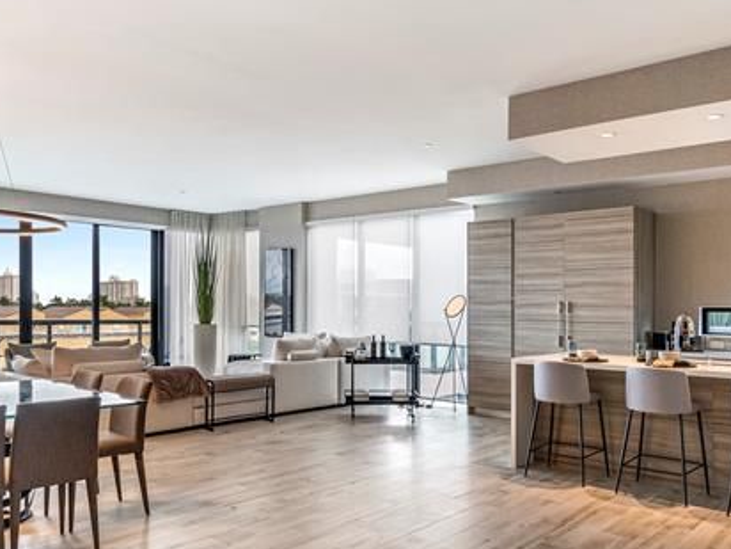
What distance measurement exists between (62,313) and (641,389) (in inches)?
347

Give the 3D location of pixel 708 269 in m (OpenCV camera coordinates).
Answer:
(3.41, -0.04, 6.56)

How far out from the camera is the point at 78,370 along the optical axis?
549cm

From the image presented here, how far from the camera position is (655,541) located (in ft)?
11.7

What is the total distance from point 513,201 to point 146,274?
258 inches

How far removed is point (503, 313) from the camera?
300 inches

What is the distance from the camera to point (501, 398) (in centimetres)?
754

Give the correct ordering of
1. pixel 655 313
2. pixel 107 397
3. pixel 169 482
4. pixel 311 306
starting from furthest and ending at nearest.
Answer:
pixel 311 306, pixel 655 313, pixel 169 482, pixel 107 397

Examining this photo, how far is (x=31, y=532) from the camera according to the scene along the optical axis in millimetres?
3787

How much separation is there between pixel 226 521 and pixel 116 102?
338 centimetres

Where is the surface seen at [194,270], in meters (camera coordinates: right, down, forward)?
(-2.92, -0.03, 11.31)

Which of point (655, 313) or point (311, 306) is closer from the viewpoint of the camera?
point (655, 313)

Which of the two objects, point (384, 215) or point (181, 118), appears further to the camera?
point (384, 215)

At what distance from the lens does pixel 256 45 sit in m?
4.18

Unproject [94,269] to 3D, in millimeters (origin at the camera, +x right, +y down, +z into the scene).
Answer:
(-4366, -60, 10701)

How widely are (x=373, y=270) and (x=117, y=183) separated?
3660mm

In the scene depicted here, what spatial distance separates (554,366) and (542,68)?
209cm

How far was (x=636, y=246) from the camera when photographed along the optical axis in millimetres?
6575

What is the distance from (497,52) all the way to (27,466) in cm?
359

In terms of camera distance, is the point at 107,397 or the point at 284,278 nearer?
the point at 107,397

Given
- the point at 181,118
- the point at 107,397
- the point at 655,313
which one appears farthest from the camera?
the point at 655,313

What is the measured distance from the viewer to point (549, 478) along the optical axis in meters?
4.90

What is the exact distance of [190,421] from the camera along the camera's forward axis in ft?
22.1
